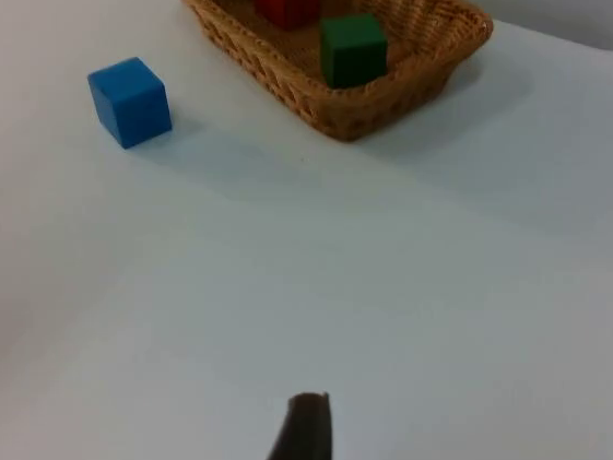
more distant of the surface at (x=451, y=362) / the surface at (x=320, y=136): surface at (x=320, y=136)
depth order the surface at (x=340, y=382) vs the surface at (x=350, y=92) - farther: surface at (x=350, y=92)
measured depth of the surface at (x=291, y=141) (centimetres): 59.7
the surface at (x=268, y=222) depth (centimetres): 53.0
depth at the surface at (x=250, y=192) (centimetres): 55.2
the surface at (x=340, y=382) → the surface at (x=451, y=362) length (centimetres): 7.7
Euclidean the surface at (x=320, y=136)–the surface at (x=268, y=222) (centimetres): 11.5
